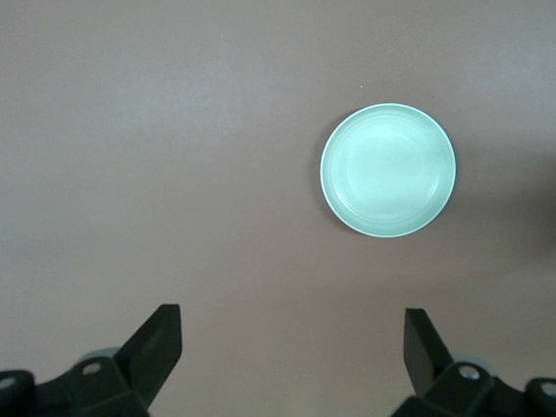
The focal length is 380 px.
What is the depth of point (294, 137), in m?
0.541
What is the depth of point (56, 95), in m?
0.544
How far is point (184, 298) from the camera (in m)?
0.586
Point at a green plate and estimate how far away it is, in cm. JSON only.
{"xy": [388, 159], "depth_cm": 53.6}
